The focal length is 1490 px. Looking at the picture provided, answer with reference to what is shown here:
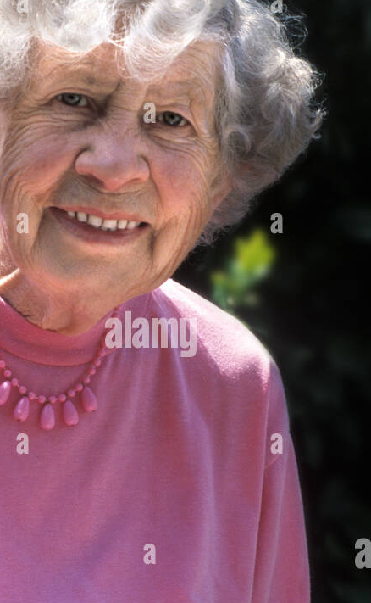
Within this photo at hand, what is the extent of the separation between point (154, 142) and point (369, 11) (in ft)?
4.06

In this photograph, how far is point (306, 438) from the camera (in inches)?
125

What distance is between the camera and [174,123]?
6.96 ft

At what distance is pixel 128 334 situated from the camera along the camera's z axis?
90.8 inches

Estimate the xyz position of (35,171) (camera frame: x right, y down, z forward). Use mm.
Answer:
(-206, -178, 2060)

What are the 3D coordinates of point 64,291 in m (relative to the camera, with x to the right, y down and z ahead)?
(-0.17, -0.01, 2.10)

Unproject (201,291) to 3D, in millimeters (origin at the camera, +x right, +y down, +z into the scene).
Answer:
(33, -21, 3135)

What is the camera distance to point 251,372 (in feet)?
7.80

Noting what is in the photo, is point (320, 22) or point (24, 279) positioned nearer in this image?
point (24, 279)

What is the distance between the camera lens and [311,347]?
3223 millimetres

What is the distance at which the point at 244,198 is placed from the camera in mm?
2444

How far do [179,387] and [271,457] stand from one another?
20 cm

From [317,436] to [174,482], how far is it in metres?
0.99

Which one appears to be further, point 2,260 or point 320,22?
point 320,22

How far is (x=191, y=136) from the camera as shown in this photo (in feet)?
7.02

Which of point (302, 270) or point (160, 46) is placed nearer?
point (160, 46)

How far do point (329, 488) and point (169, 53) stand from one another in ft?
4.70

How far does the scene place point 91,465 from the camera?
218cm

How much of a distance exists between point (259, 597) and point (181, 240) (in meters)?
0.59

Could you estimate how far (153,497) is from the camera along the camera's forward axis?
2.22 meters

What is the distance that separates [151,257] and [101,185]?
14cm
